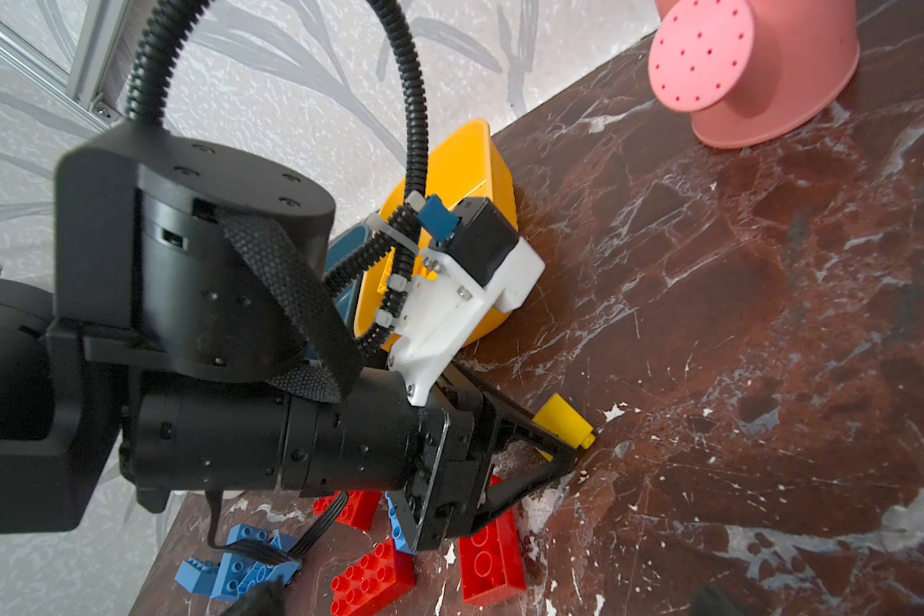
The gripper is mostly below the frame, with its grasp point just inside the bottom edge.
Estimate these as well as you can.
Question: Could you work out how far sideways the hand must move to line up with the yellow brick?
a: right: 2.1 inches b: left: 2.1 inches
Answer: a

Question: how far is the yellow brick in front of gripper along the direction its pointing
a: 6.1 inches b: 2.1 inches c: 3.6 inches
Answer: a

